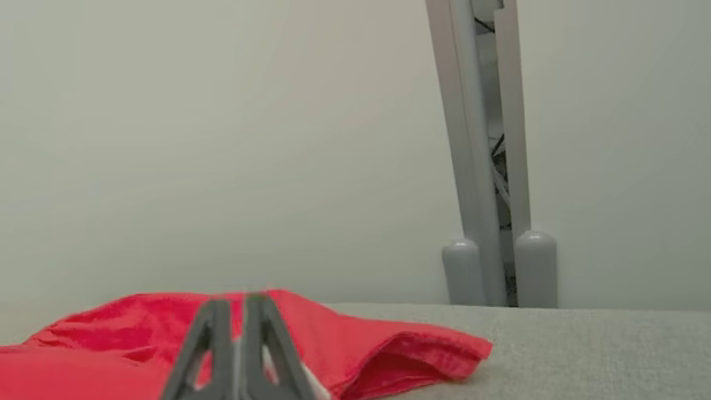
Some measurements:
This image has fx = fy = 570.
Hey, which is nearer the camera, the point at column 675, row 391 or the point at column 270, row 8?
The point at column 675, row 391 is the nearer one.

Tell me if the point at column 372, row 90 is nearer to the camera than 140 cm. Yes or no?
yes

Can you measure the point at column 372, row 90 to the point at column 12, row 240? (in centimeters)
Close to 63.8 cm.

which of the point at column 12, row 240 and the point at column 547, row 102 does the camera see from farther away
The more distant is the point at column 12, row 240.

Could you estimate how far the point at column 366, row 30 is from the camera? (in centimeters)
Its depth is about 54.2 cm.

